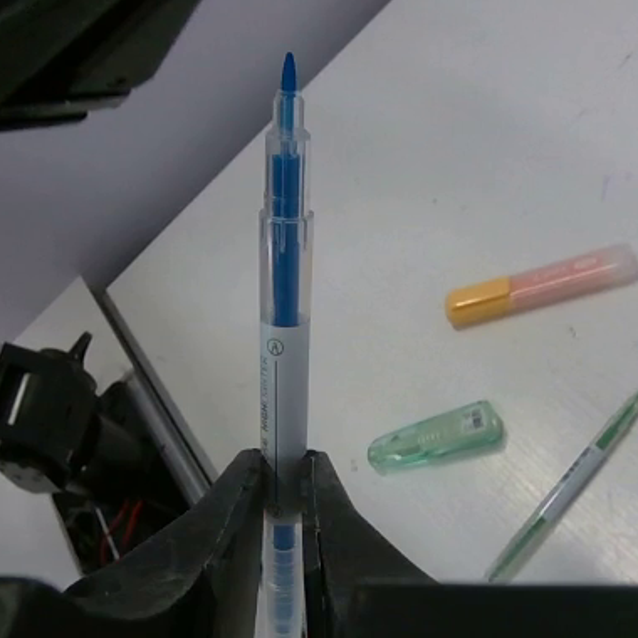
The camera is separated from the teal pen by 35 cm.
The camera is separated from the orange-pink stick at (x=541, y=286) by 41 cm.
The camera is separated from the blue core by 13 cm.
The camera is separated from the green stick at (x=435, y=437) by 40 cm.
